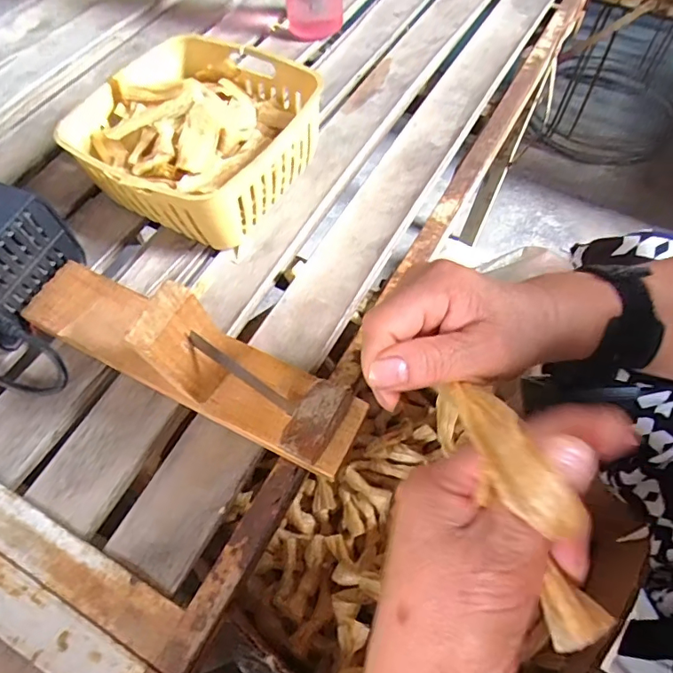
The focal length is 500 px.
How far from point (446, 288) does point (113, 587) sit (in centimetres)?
28.4

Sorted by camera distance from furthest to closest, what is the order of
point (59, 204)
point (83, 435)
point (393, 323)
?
point (59, 204)
point (83, 435)
point (393, 323)

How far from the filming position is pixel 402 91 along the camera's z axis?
1.819 feet

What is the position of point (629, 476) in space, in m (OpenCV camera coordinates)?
(0.235, 0.112, 0.399)

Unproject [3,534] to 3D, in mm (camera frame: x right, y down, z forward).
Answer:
(-226, 135, 338)

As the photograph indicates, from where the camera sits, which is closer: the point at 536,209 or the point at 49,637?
the point at 49,637

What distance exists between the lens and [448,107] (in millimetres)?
547

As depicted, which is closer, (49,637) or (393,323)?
(393,323)

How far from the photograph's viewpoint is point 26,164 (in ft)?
1.668

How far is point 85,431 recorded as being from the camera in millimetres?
372

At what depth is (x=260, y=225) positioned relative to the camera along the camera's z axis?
454 mm

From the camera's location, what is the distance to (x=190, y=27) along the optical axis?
2.060 ft

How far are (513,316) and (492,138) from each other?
1.150 feet

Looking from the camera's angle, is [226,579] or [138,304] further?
[138,304]

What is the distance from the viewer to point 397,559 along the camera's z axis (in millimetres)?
192

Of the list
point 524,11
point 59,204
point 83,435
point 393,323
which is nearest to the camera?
point 393,323

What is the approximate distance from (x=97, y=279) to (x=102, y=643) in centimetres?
26.0

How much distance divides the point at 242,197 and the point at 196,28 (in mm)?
372

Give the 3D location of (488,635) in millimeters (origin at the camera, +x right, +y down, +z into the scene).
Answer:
(53, 104, 173)

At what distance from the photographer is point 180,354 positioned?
300 millimetres

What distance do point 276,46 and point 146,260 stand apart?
0.339 metres

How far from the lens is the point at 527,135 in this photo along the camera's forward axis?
112.8 centimetres

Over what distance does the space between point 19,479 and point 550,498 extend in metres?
0.360
